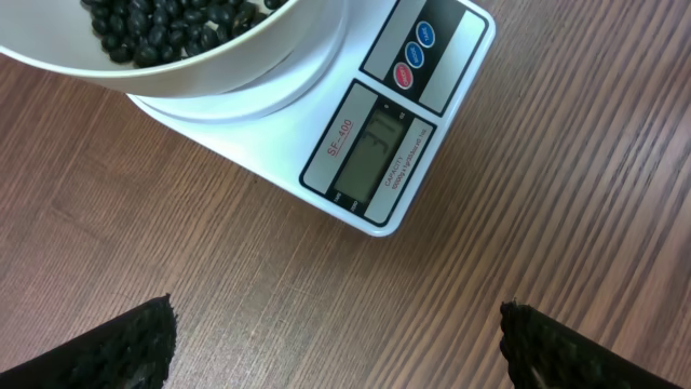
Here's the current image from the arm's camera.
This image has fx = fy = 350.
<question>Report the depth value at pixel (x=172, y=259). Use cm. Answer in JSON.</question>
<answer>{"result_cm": 21.2}</answer>
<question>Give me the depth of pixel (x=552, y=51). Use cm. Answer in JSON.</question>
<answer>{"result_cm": 22.6}</answer>
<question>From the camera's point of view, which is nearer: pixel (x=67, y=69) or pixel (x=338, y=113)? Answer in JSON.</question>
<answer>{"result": "pixel (x=67, y=69)"}</answer>
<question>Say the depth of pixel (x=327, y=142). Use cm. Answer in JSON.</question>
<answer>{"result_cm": 19.6}</answer>
